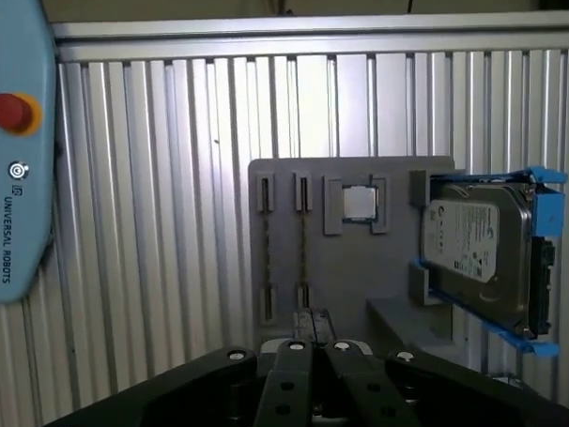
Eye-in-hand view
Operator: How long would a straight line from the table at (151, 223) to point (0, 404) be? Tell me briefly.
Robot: The direct distance between the table at (151, 223) and point (0, 404) works out to 25.0 cm.
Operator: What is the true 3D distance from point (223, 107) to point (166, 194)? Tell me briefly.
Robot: The straight-line distance between point (223, 107) and point (166, 194) is 10.3 cm.
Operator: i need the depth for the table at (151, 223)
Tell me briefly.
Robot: The camera sees the table at (151, 223) at a depth of 37.0 cm.
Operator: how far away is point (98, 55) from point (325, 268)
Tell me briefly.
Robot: The straight-line distance between point (325, 268) and point (98, 55) is 30.2 cm.
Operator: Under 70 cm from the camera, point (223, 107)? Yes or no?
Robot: Yes
